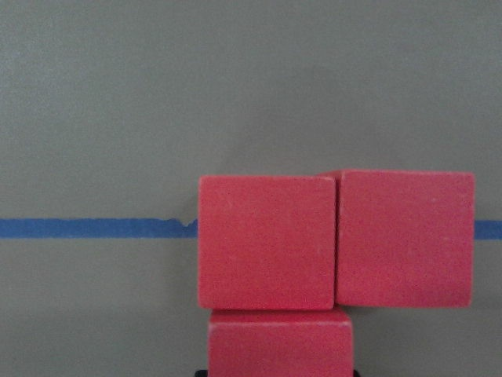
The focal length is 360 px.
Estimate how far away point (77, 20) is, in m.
0.18
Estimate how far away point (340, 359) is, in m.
0.13
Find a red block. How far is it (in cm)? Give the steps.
Pixel: (252, 343)
Edge pixels: (209, 342), (351, 342)
Apparent span = 351 - 209 = 142 px
True span ≈ 5.1 cm
Distance = focal length · true span / apparent span = 360 · 5.1 / 142 = 12.9 cm
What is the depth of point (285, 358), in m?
0.13
